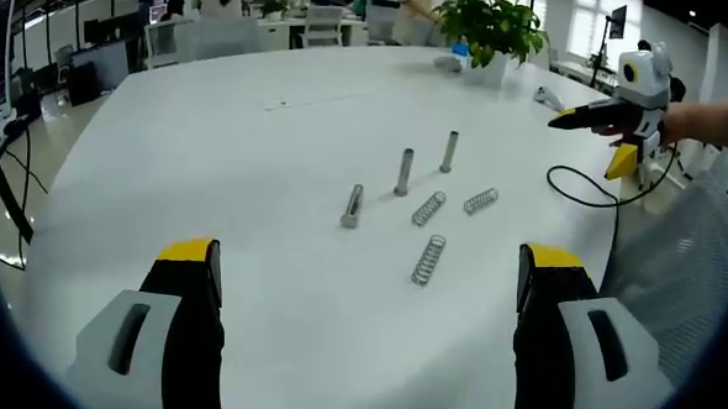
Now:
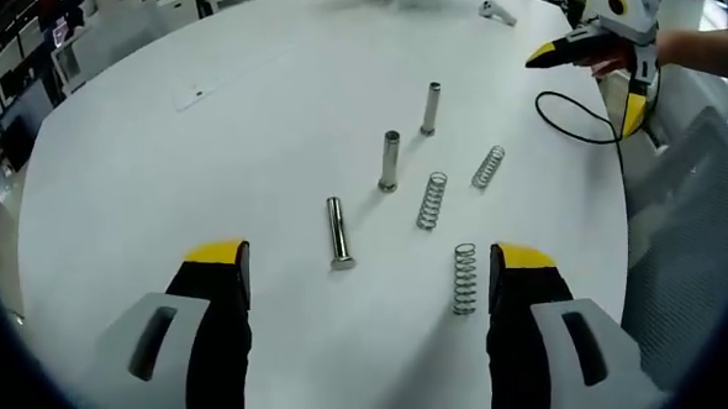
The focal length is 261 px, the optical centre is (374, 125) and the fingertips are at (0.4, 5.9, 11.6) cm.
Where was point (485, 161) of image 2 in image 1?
[479, 195]
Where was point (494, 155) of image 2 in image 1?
[489, 194]
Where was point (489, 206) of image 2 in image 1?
[470, 225]
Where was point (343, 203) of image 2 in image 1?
[364, 191]
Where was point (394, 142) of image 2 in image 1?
[409, 155]
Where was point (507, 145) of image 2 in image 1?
[506, 193]
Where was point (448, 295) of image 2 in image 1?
[413, 270]
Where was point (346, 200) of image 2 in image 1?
[367, 192]
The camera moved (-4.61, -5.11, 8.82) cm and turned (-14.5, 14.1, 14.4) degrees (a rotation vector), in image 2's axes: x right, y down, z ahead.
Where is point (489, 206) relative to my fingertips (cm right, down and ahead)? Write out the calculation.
Same point in image 1: (470, 225)
Lens distortion: large, but it mostly cancels out here
Corrected for the turn = (470, 225) rotated by (14.5, -14.1, -14.4) degrees = (411, 135)
Parallax in x = 411 - 489 = -78 px
Pixels from centre = 411 - 374 = 37 px
Depth = (focal length · move right - pixels from centre · move ahead) / parallax = (261 · (-4.61) - 37 · 8.82) / (-78) = (-1203.21 - 326.34) / (-78) = -1529.55 / (-78) = 19.6 cm
Right of the camera ≈ 9.6 cm
Down from the camera ≈ 6.8 cm
From the fingertips = (right, down, depth) - fingertips = (9.6, 6.8, 19.6) - (0.4, 5.9, 11.6) = (9.2, 0.9, 8.0) cm
Is that point where the fingertips would close? no
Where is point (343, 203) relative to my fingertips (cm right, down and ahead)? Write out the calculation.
Same point in image 1: (364, 191)
Lens distortion: small
Corrected for the turn = (364, 191) rotated by (14.5, -14.1, -14.4) degrees = (308, 134)
Parallax in y = 134 - 203 = -69 px
Pixels from centre = 134 - 125 = 9 px
Depth = (focal length · move down - pixels from centre · move ahead) / parallax = (261 · (-5.11) - 9 · 8.82) / (-69) = (-1333.71 - 79.38) / (-69) = -1413.09 / (-69) = 20.5 cm
Right of the camera ≈ -2.6 cm
Down from the camera ≈ 6.3 cm
From the fingertips = (right, down, depth) - fingertips = (-2.6, 6.3, 20.5) - (0.4, 5.9, 11.6) = (-3.0, 0.4, 8.9) cm
Is that point where the fingertips would close? no
